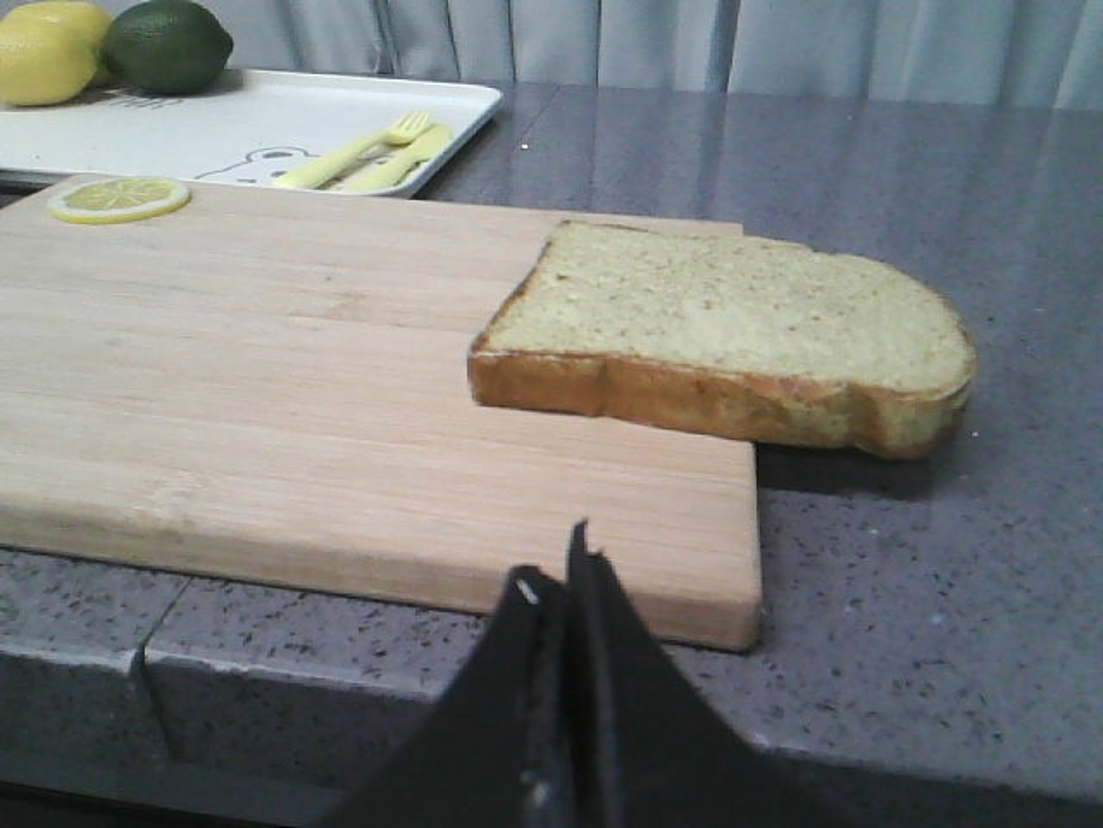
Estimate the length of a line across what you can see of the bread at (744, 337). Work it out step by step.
Actual span ≈ 13.8 cm
Edges: (505, 304), (975, 370)
Span in the image = √((975 − 505)² + (370 − 304)²) = 475 px
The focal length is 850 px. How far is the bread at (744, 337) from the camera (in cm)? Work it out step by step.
Distance = focal length × actual span / span in the image = 850 × 13.8 / 475 = 24.7 cm
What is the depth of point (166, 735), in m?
0.20
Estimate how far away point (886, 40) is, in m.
0.67
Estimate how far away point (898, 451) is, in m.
0.23
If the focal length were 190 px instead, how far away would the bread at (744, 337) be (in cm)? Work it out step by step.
Distance = focal length × actual span / span in the image = 190 × 13.8 / 475 = 5.5 cm
